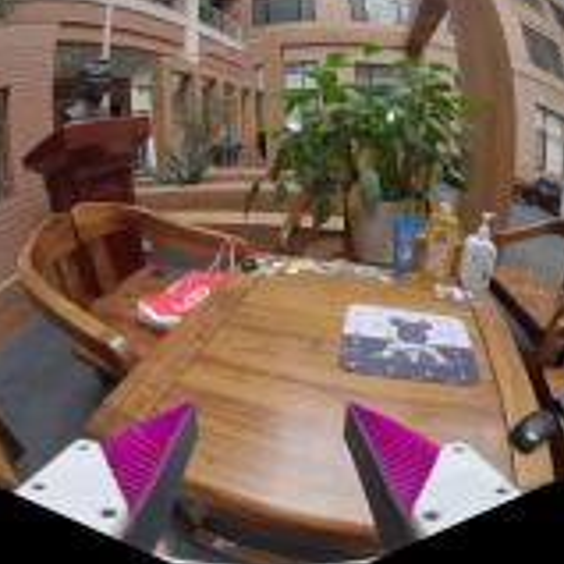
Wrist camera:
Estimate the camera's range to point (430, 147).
Approximately 88.3 centimeters

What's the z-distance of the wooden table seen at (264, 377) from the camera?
Approximately 46.2 centimeters

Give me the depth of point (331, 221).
Approximately 195.7 centimeters

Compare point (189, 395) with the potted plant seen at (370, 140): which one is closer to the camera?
Point (189, 395)

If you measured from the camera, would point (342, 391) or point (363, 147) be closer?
Point (342, 391)

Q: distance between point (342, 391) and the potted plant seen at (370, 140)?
Approximately 98.3 centimeters

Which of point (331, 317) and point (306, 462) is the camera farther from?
Point (331, 317)

